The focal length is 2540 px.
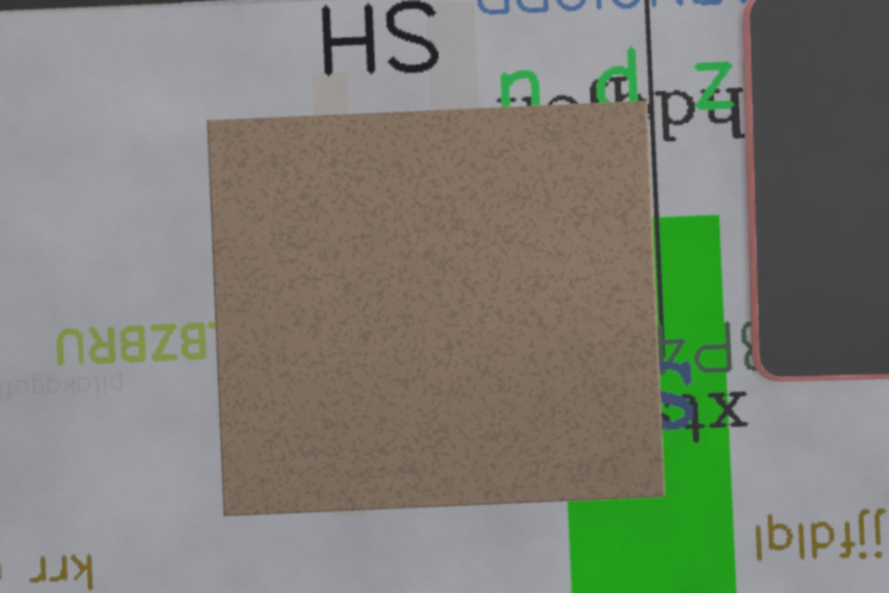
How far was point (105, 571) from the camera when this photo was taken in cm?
100.1

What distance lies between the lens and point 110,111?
3.298ft

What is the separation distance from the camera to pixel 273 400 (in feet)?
3.124

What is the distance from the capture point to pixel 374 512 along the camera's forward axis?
1.002 m

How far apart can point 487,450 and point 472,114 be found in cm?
12.6

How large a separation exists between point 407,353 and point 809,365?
6.39 inches

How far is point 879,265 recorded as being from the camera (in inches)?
39.19

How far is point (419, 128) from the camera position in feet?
3.131

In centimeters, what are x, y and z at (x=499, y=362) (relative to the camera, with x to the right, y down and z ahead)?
(2.1, 2.5, 95.2)

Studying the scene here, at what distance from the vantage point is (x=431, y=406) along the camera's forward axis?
3.124 feet

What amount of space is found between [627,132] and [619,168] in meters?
0.014

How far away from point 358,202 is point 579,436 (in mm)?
120

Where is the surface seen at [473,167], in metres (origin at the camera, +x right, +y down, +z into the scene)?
(0.011, -0.048, 0.954)

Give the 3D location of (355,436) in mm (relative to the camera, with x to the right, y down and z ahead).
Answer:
(-33, 52, 952)

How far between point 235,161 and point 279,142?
18 millimetres

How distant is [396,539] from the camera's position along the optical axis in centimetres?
100.2

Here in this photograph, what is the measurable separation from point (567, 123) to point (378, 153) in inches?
2.82

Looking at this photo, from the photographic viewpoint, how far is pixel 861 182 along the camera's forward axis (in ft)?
3.268
